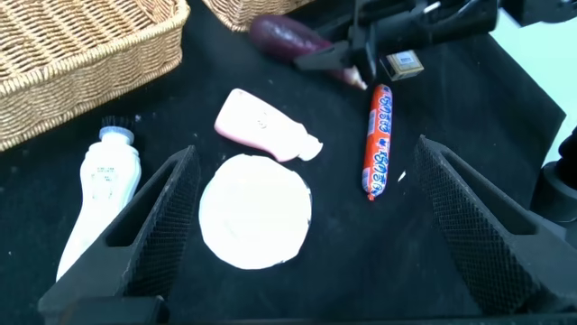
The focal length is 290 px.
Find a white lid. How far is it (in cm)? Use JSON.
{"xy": [313, 145], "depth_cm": 32.1}
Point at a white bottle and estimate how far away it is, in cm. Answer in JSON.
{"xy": [111, 171], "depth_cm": 22.1}
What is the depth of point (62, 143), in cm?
25.0
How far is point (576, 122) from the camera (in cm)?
62.2
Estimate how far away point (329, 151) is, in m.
0.351
